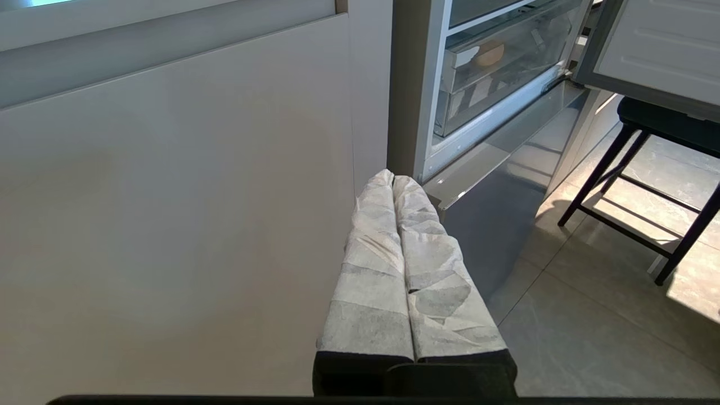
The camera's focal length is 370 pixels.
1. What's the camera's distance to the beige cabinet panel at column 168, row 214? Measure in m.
0.321
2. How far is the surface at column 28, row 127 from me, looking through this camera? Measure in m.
0.226
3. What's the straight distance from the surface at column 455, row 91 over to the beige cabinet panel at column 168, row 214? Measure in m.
0.417
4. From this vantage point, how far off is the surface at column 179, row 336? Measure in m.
0.402
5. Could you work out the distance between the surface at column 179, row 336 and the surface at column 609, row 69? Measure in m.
0.920
